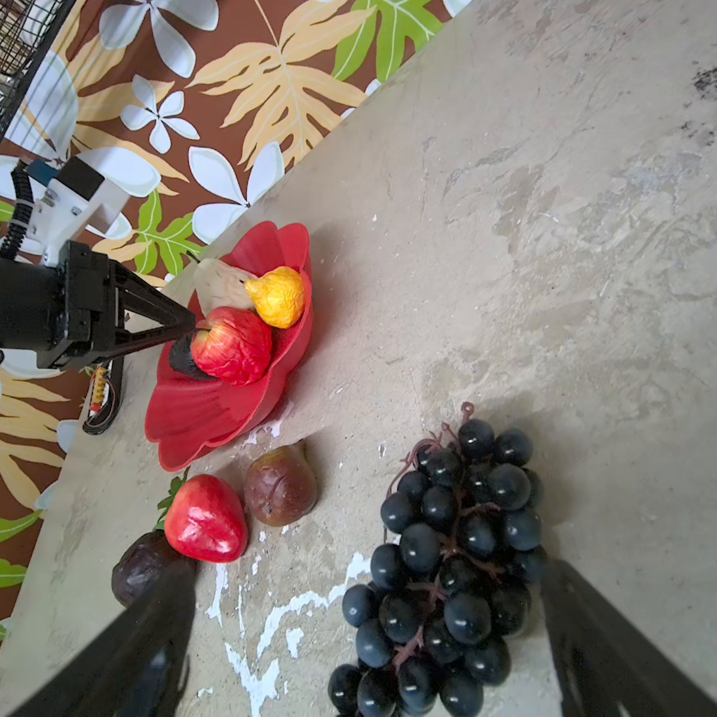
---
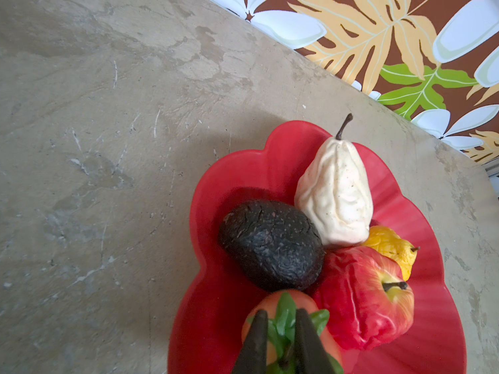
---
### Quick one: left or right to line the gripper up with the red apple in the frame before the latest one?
left

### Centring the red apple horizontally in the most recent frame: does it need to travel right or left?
left

